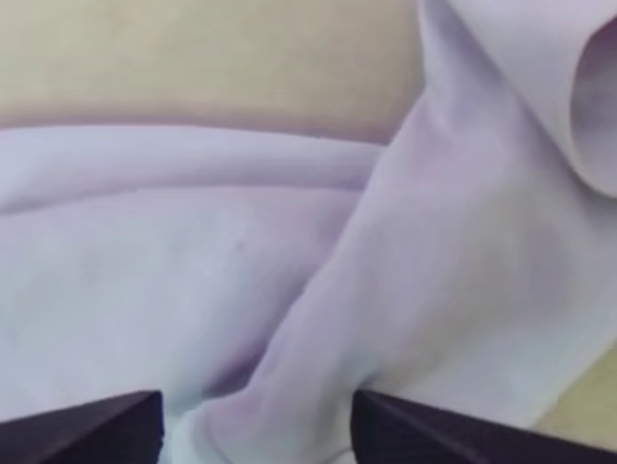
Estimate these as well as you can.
What's the distance to the spot at x=610, y=128 from the camera position? (in inches) A rough figure will do. Return JSON.
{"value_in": 5}

what is distance of the spot at x=275, y=88 to the camera
(in inches) A rough figure will do. Return JSON.
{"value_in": 6}

How far is the spot at x=189, y=218 from me, looking through this camera? (in inches) A rough figure will do. Return JSON.
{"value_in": 5}

